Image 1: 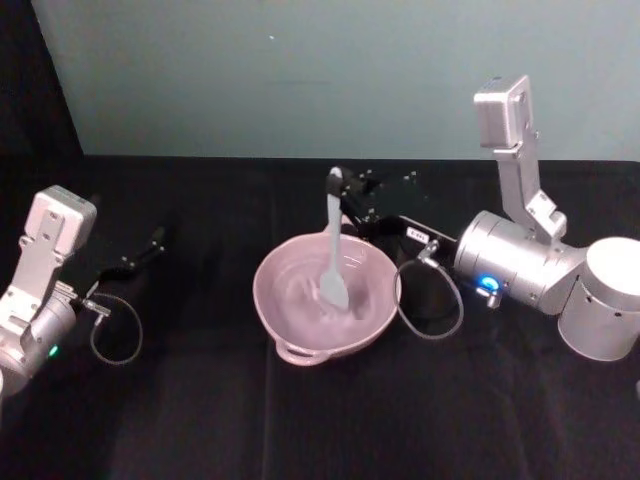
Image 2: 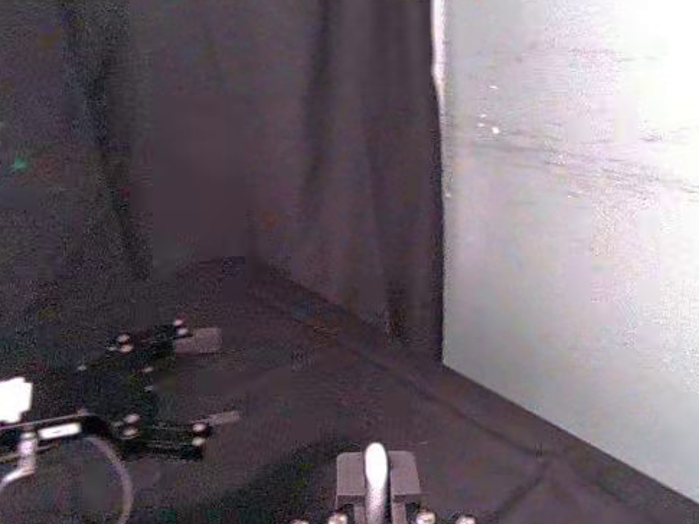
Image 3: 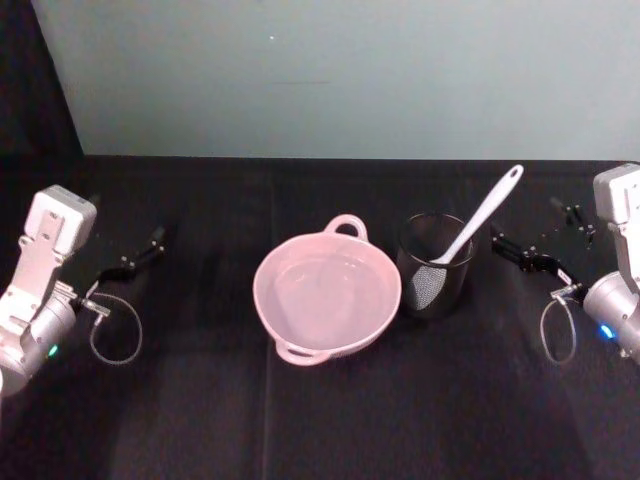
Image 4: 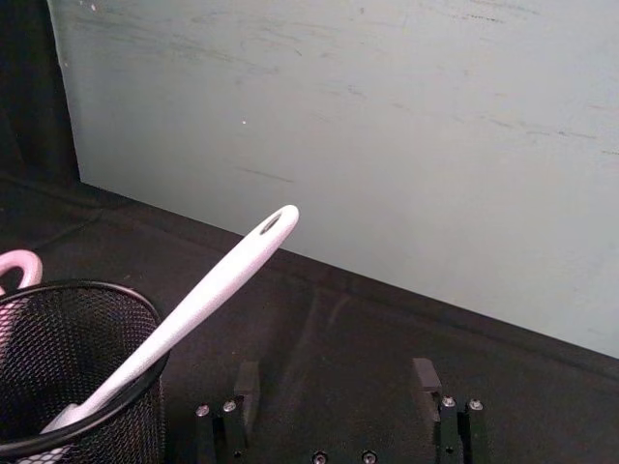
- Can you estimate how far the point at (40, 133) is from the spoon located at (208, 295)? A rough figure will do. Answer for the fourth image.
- About 34 inches.
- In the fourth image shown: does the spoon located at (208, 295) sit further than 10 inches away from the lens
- No.
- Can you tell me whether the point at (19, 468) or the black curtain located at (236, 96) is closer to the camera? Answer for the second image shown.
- The point at (19, 468).
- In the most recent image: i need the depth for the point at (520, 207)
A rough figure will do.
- About 24 inches.
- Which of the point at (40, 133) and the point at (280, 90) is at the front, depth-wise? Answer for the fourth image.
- The point at (280, 90).
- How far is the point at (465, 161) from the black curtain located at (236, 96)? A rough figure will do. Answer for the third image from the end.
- About 14 inches.
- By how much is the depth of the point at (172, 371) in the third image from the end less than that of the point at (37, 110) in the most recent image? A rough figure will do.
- 6 inches.
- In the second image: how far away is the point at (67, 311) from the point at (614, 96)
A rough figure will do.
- About 29 inches.
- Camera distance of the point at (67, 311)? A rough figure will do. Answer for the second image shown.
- About 30 inches.
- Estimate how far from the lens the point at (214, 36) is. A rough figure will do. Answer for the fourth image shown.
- About 26 inches.
